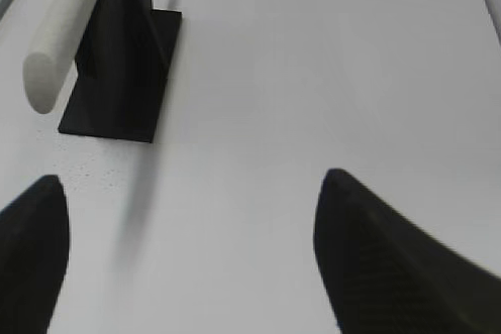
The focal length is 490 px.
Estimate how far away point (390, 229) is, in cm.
9.0
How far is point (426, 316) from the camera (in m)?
0.071
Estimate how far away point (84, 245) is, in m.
0.344
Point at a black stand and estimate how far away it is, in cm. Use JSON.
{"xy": [122, 61], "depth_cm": 38.7}
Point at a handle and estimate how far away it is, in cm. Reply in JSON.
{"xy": [58, 36], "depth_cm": 26.3}
